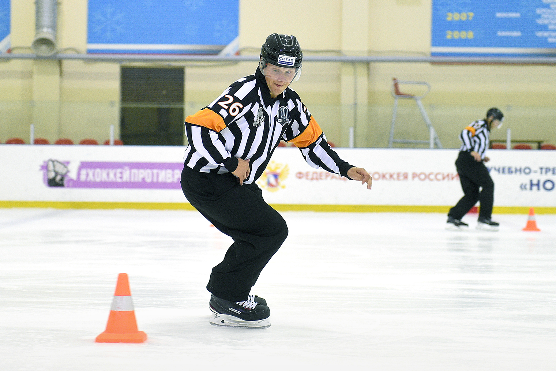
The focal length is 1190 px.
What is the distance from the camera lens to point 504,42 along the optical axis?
926 inches

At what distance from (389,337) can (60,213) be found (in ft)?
40.6

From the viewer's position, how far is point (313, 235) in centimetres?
1223

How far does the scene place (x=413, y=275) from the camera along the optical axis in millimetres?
7746

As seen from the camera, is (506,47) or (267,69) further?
(506,47)

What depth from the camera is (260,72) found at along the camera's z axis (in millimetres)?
4852

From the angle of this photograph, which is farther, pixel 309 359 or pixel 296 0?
pixel 296 0

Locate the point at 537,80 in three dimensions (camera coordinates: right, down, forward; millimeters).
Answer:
(5302, -2149, 24281)

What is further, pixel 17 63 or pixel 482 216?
pixel 17 63

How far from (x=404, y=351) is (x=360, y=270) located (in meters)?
3.80

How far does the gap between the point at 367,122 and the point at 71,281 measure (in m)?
12.6

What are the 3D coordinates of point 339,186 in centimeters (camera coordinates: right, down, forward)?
(94, 1, 1814)

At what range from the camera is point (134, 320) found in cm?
445

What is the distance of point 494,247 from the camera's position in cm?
1072

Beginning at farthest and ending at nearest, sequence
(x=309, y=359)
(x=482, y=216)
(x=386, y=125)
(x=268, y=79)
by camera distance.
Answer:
1. (x=386, y=125)
2. (x=482, y=216)
3. (x=268, y=79)
4. (x=309, y=359)

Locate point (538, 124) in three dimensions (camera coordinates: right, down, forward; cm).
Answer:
(425, -99, 1937)

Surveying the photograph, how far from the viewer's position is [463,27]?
2345cm

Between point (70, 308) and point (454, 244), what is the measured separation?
607 cm

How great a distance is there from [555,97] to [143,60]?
8406 mm

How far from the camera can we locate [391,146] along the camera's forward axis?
18.8 metres

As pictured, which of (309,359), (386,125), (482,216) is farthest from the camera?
(386,125)

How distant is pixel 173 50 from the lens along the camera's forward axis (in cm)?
2386

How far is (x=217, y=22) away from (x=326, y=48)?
89.5 inches
